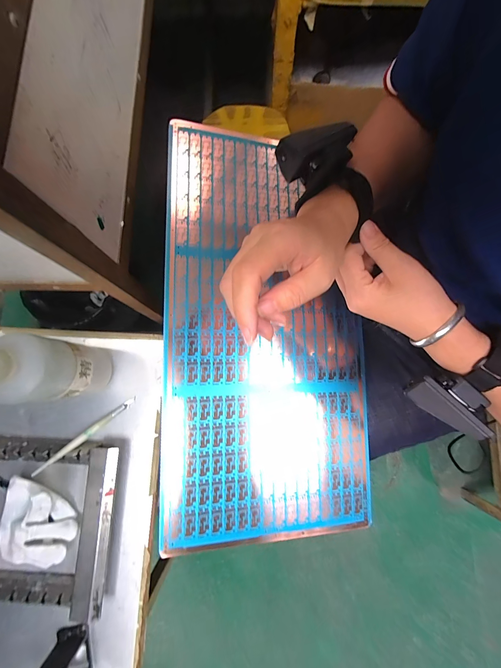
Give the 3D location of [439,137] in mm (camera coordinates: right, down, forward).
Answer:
(153, -159, 230)

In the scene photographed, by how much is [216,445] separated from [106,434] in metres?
0.189

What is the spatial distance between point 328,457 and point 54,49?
453 millimetres

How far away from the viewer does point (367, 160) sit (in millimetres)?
273

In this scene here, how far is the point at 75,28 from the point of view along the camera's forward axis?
9.53 inches

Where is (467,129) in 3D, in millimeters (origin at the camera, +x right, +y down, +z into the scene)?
(154, -145, 202)

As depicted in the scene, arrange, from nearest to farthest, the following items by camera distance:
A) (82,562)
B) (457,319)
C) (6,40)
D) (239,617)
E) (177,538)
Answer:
(6,40)
(457,319)
(177,538)
(82,562)
(239,617)

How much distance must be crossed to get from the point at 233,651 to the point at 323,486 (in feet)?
2.706

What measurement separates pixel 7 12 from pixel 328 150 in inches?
8.87

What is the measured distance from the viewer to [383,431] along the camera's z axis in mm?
365

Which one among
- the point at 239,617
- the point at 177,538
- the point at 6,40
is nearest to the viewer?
the point at 6,40

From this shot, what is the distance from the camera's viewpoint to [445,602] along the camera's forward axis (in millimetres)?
796

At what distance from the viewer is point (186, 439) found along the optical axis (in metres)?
0.309

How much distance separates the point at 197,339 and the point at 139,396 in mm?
163

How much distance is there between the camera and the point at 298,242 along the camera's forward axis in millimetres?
185

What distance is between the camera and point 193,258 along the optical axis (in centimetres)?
33.0

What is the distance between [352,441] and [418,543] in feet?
2.544

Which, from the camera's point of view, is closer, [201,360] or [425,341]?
[425,341]

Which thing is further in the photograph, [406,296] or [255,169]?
[255,169]

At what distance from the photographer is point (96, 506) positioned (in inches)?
14.12

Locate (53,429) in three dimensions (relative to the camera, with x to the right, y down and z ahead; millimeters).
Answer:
(-279, 136, 404)

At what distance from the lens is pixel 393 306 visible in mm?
251

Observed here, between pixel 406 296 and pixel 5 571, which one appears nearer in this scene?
pixel 406 296
